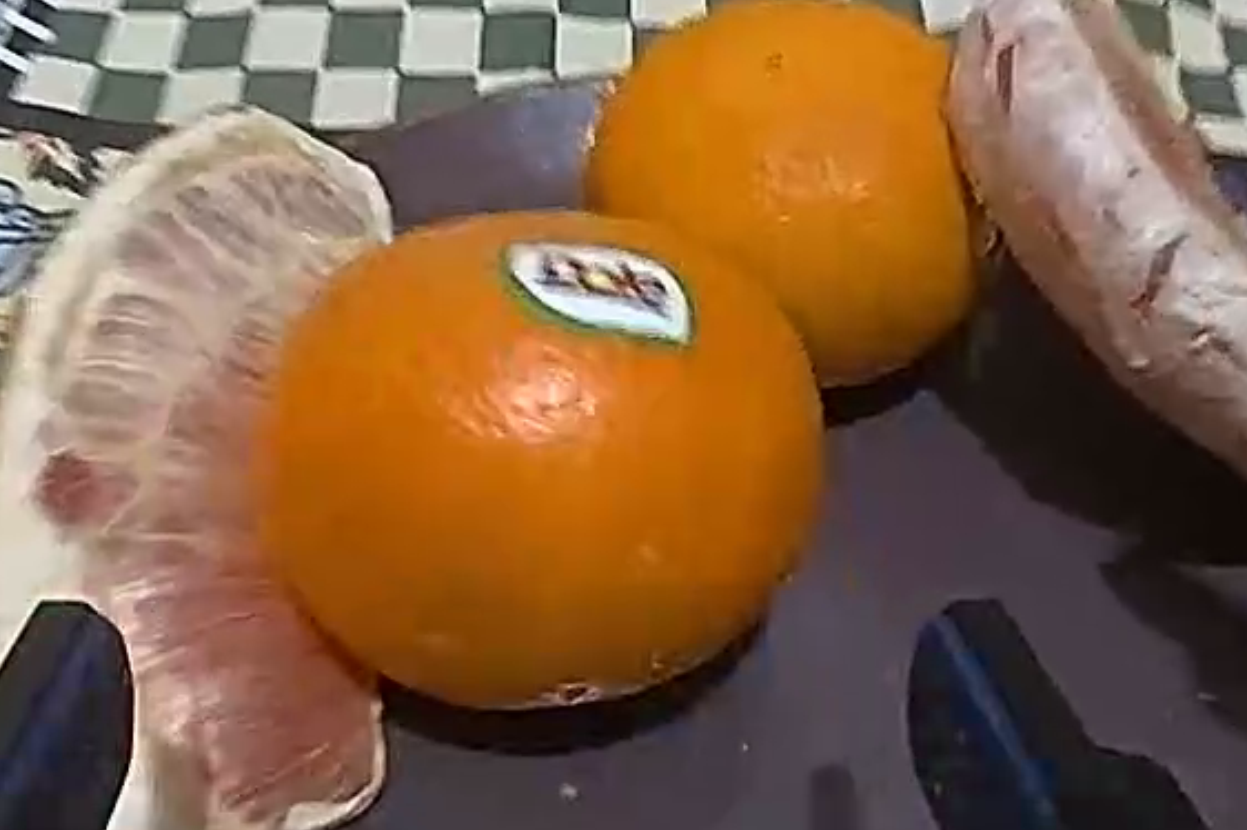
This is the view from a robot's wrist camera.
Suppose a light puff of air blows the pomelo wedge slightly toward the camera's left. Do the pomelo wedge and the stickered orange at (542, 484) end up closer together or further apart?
further apart
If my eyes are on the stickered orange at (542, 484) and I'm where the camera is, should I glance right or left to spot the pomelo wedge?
left
